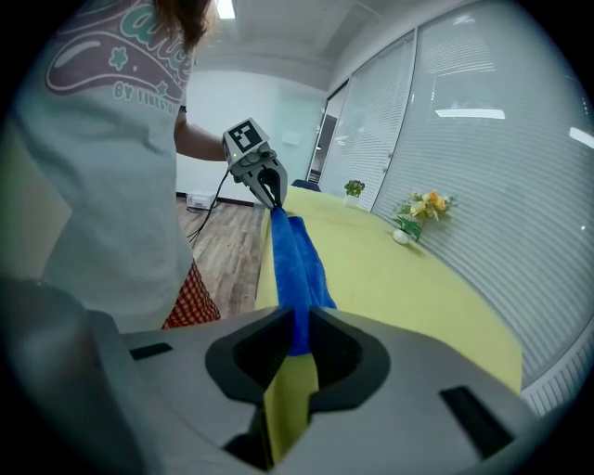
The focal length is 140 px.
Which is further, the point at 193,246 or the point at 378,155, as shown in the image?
the point at 193,246

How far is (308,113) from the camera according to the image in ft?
6.391

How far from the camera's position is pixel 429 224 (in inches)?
18.46

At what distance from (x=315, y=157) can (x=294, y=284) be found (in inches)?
106.16

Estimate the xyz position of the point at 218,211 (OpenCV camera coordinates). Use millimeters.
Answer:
(-1318, -428, 2072)

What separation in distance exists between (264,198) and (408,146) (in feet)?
2.664

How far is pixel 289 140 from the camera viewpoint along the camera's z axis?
213.2 centimetres

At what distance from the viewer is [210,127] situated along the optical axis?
1782 mm

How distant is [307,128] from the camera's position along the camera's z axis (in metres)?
2.070

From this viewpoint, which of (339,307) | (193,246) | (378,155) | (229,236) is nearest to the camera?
(339,307)

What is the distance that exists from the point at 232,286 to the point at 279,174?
98.8 cm

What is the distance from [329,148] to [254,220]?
146.6 cm

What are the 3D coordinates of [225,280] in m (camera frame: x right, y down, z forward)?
(-0.589, 0.345, 1.018)

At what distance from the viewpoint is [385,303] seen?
0.168 m

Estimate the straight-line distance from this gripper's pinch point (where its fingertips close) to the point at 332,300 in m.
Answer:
0.069

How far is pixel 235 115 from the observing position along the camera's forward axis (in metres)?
1.787

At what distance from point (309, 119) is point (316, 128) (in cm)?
19.8

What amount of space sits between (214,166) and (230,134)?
247.3 centimetres

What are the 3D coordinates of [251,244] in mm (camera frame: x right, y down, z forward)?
(-555, 81, 1545)

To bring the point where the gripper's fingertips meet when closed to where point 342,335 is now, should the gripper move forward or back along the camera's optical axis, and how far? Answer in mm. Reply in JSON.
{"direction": "back", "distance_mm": 41}

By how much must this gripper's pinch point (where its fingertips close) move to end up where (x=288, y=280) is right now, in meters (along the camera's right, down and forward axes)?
(-0.005, -0.008, 0.036)

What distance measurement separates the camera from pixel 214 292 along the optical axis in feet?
2.910

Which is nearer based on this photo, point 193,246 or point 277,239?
point 277,239

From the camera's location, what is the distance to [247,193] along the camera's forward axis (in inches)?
95.95

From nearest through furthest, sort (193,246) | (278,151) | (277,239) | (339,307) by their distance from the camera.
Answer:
(339,307), (277,239), (193,246), (278,151)

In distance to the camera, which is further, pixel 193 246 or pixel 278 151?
pixel 278 151

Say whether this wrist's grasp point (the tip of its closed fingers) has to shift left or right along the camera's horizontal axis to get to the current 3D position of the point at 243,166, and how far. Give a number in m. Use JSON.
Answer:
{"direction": "left", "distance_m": 0.113}
